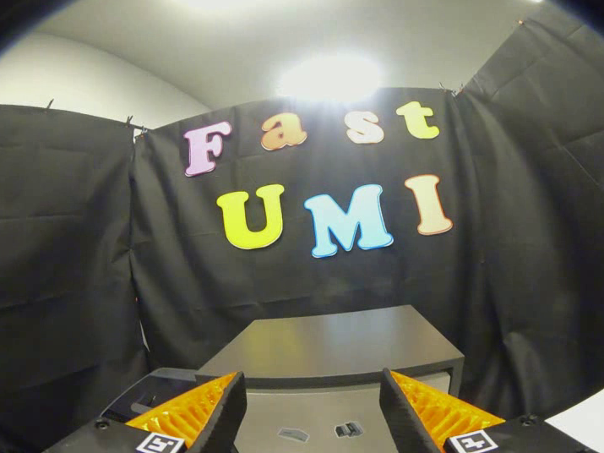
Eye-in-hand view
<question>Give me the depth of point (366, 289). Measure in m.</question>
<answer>0.589 m</answer>
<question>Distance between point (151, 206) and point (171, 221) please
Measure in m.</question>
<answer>0.081 m</answer>
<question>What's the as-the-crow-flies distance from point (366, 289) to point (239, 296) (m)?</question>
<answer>0.291 m</answer>
